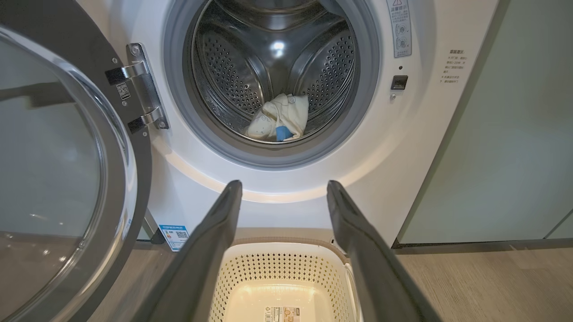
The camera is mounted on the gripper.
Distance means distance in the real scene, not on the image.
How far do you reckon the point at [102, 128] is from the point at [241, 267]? ~421mm
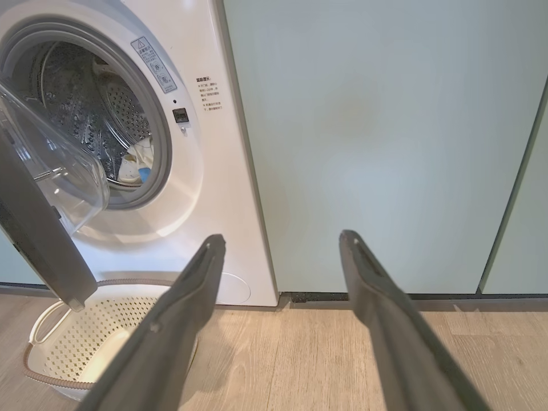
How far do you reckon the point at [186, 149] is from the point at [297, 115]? ~200mm
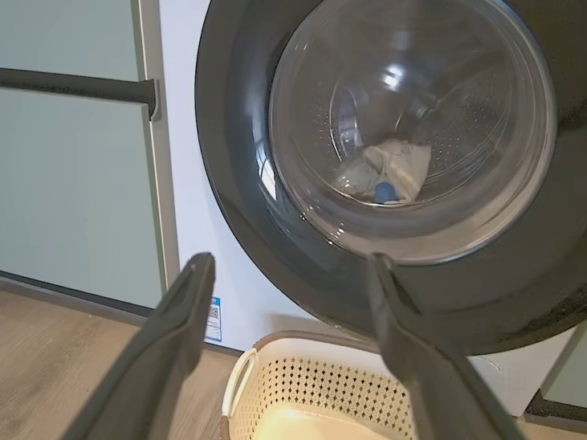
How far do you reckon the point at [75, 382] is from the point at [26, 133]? ~443mm
